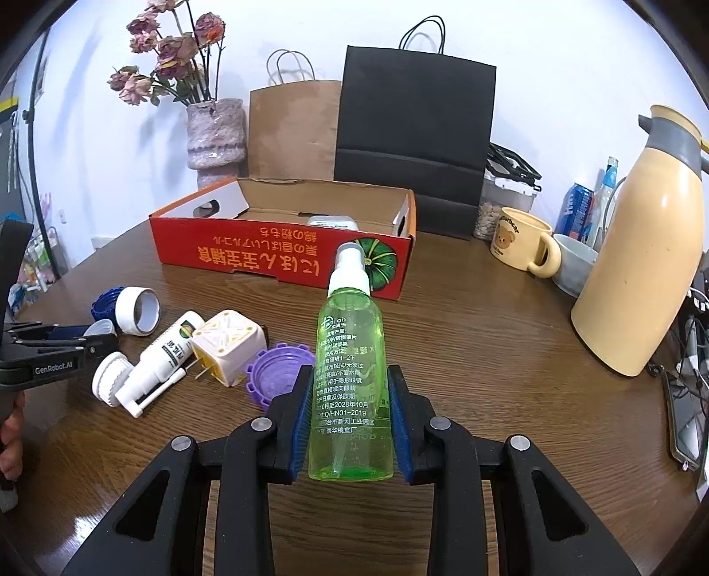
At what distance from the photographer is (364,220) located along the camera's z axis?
0.45 metres

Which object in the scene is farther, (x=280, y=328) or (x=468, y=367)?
(x=280, y=328)

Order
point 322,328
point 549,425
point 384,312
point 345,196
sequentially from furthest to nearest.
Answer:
point 345,196 → point 384,312 → point 549,425 → point 322,328

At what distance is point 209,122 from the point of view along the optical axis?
388mm

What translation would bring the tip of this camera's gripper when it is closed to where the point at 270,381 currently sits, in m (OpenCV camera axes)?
(-0.052, 0.015, 0.033)

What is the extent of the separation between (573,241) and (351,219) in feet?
1.27

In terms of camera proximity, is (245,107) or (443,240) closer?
(443,240)

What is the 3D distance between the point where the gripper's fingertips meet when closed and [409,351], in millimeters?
99

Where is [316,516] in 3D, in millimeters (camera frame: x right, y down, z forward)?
(-18, 114, 109)

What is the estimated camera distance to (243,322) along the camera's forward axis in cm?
18.3

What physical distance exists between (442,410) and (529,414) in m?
0.08

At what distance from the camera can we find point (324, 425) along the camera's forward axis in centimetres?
8.8

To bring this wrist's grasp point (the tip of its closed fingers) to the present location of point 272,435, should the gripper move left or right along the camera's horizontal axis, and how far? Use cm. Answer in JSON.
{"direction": "left", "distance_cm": 2.4}

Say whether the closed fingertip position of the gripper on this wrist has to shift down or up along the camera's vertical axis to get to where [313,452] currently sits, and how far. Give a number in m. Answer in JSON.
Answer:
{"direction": "down", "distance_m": 0.018}

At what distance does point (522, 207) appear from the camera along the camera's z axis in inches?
15.37

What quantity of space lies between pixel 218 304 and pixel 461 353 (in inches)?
9.17

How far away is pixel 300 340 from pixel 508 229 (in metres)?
0.34

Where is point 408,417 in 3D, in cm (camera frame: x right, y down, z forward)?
(1.8, 3.7, 8.0)

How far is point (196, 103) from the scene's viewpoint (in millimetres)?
359

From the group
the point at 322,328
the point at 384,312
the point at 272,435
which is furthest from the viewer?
the point at 384,312

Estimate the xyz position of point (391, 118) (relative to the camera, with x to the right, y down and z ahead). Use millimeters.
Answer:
(65, -289, 360)

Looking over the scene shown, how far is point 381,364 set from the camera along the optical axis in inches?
4.24

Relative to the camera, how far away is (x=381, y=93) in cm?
34.0

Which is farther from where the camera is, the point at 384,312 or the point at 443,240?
the point at 443,240

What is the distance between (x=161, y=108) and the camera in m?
0.47

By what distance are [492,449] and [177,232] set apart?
34.7 cm

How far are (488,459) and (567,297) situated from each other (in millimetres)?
381
